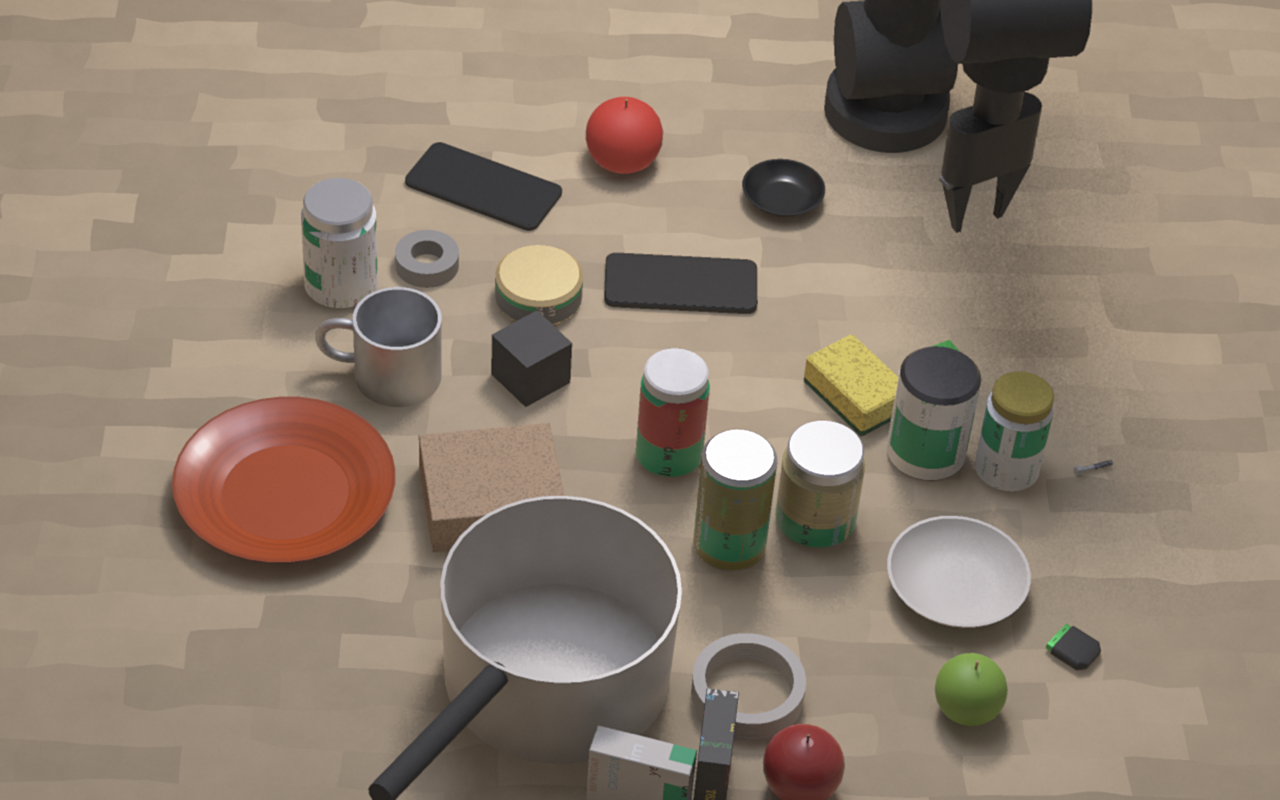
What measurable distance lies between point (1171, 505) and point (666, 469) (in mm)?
468

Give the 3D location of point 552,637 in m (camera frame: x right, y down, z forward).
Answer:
(-0.076, 0.206, 2.343)

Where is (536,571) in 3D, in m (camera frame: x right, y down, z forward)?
(-0.091, 0.150, 2.368)

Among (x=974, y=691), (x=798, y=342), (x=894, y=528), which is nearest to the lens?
(x=974, y=691)

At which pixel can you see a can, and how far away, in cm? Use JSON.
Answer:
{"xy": [734, 500], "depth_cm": 233.5}

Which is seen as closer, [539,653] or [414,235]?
[539,653]

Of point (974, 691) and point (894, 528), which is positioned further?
point (894, 528)

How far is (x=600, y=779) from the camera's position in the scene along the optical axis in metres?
2.203

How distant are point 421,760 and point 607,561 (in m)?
0.327

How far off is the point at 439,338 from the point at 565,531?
269 millimetres

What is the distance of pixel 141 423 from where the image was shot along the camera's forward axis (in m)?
2.495

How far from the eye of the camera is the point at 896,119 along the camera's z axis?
279.3cm

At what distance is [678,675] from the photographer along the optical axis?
2.326 meters

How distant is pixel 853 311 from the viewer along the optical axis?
264.5cm

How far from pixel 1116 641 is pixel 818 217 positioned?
0.586m

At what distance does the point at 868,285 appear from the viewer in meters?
2.672

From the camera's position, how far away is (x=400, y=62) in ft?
9.415

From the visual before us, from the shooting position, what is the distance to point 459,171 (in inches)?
108.02
